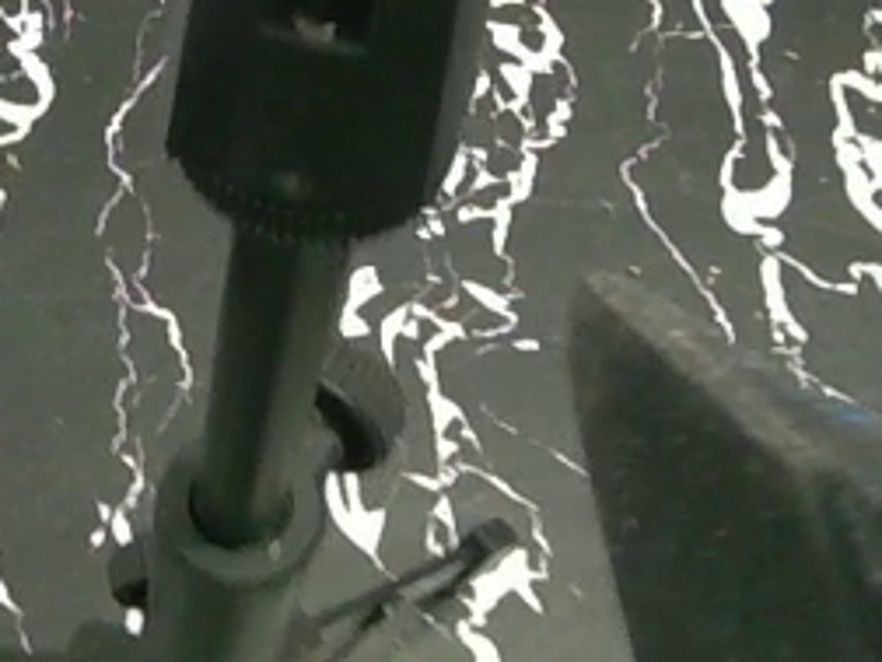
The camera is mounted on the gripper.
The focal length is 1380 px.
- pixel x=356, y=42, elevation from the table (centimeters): 25
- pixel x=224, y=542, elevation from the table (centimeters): 16
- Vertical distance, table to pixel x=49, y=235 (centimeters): 0
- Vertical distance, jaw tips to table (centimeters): 18
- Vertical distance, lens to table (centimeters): 31
